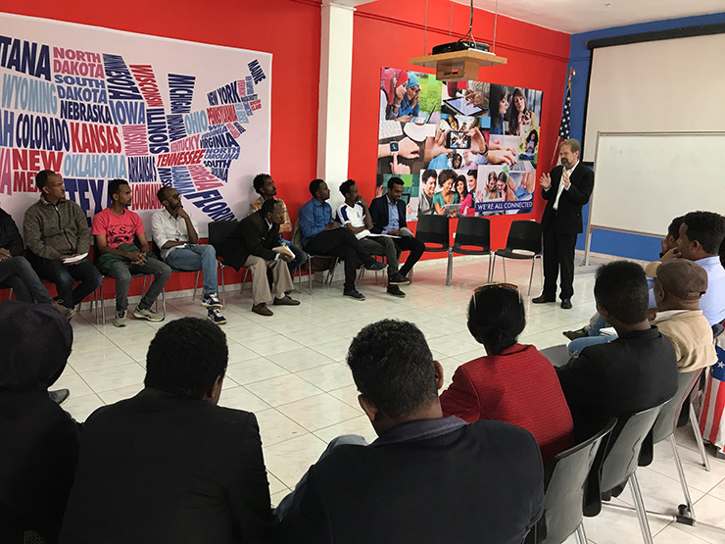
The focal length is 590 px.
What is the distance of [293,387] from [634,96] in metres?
7.19

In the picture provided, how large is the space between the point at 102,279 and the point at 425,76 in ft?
15.5

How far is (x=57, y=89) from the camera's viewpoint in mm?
4867

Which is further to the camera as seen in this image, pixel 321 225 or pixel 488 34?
pixel 488 34

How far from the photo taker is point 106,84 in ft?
16.7

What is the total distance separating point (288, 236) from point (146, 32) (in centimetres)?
246

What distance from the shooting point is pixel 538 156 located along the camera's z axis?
9273 mm

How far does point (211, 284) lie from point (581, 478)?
4.15m

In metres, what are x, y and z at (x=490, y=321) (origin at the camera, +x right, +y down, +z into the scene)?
(0.40, 0.15, 1.83)

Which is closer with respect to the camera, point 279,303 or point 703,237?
point 703,237

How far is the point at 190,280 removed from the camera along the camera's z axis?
600 centimetres

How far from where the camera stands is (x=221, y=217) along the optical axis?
19.7ft

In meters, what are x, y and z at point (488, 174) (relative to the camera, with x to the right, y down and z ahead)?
(1.82, -1.41, 8.52)

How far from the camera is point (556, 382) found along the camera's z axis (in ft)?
5.93

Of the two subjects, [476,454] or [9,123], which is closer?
[476,454]

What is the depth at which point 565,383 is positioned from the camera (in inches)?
80.9

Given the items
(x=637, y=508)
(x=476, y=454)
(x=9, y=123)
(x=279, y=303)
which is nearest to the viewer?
(x=476, y=454)

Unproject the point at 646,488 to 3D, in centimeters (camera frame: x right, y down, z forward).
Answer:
(136, 104, 282)

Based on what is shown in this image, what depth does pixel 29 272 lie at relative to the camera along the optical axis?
4395mm

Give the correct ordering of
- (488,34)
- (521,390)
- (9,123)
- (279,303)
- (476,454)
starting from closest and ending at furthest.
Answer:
(476,454)
(521,390)
(9,123)
(279,303)
(488,34)

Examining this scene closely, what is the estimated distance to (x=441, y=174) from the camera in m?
7.91

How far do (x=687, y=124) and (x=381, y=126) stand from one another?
14.1 feet

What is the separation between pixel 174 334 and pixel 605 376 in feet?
4.55
